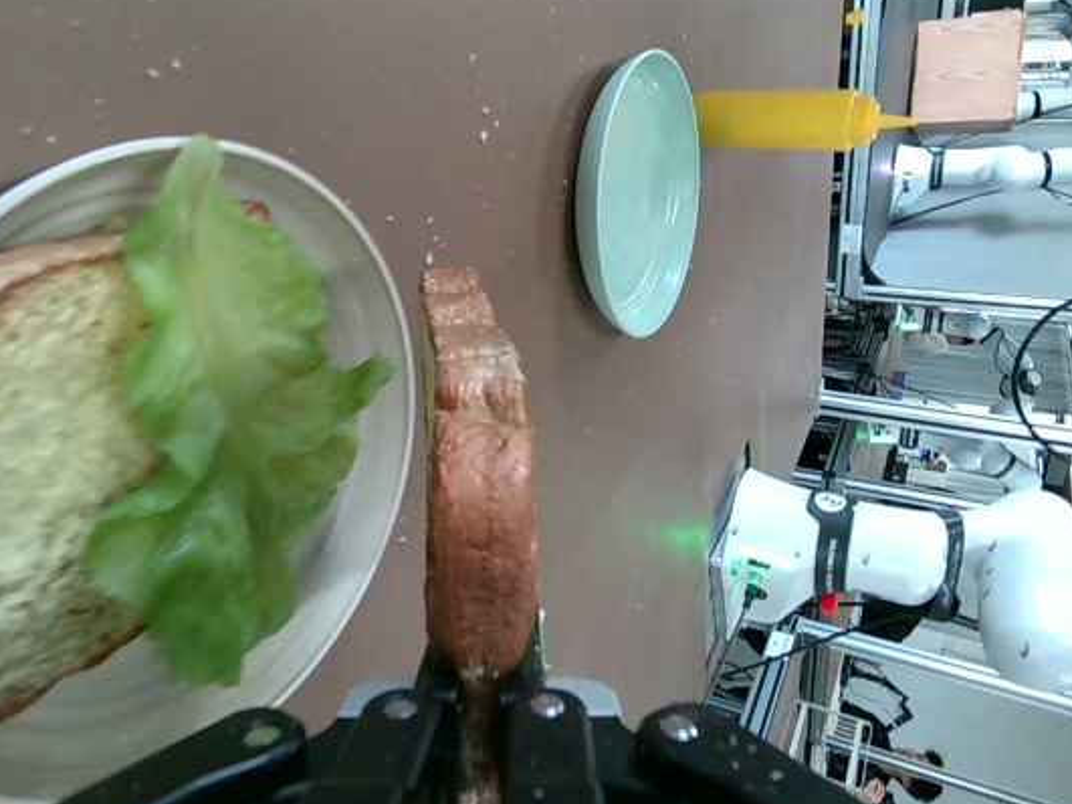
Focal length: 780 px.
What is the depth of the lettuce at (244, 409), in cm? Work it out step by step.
True span ~ 14.0 cm
Opposite edges: (209, 683), (268, 224)
Apparent span = sqrt((268 - 209)**2 + (683 - 224)**2) = 463 px
Depth = focal length * true span / apparent span = 780 * 14.0 / 463 = 23.6 cm
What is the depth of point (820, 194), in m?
1.322
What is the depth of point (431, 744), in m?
0.112
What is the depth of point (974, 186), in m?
2.409
